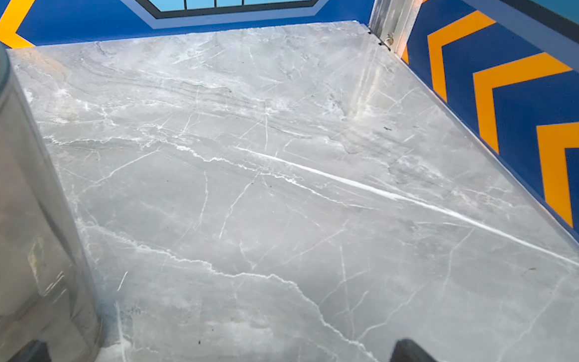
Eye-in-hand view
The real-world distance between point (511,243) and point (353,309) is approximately 12 cm.
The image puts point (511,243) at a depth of 24 cm.
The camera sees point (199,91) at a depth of 31 cm.
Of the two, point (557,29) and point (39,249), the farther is point (557,29).
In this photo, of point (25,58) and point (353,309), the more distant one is point (25,58).
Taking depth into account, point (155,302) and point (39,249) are 10 cm apart.
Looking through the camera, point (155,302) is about 18 cm away.
